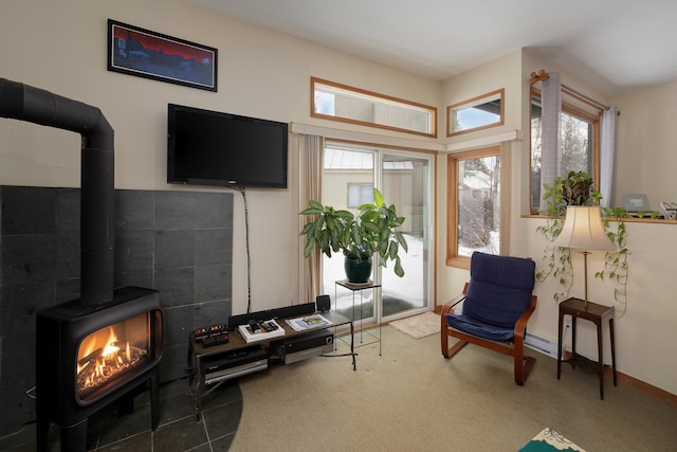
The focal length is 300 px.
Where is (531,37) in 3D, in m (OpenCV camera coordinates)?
(1.97, -1.92, 3.10)

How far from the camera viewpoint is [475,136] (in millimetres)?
3793

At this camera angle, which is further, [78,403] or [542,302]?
[542,302]

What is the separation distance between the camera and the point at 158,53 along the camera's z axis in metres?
2.44

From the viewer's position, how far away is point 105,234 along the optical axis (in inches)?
72.6

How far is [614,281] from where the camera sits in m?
2.70

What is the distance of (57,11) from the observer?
2.11m

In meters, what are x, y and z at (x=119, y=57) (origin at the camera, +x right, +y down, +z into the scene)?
(-1.66, -1.27, 2.29)

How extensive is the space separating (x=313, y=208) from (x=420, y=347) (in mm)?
1871

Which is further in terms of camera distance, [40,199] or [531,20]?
[531,20]

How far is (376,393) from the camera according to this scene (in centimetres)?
244

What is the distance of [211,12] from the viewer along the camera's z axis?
2654 millimetres

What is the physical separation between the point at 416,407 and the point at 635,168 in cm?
510

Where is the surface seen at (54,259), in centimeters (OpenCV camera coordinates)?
(-194, 23, 208)

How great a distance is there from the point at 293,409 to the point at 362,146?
2717mm

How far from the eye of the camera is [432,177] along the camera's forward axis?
13.6 ft

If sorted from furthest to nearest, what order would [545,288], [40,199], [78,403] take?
[545,288]
[40,199]
[78,403]

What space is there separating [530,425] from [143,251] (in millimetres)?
3094

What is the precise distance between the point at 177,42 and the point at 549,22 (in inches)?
132

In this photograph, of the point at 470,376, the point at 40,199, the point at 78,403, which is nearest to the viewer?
the point at 78,403

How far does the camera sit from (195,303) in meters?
2.62

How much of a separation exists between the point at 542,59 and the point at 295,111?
2.96m

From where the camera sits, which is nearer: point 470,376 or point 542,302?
point 470,376
